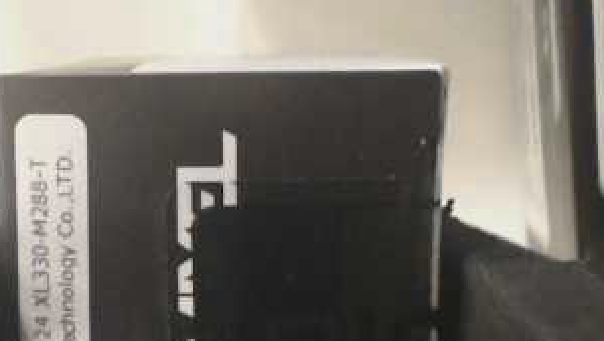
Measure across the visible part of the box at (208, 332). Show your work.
Actual span ≈ 4.3 cm
Endpoints: (19, 334), (432, 331)
Apparent span = √((432 − 19)² + (334 − 331)²) = 413 px
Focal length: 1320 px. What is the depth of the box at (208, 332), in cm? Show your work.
Distance from the camera = focal length × actual span / apparent span = 1320 × 4.3 / 413 = 13.7 cm
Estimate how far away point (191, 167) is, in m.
0.133
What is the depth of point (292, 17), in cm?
23.8
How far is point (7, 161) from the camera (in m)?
0.137
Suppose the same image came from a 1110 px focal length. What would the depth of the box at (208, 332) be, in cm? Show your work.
Distance from the camera = focal length × actual span / apparent span = 1110 × 4.3 / 413 = 11.6 cm
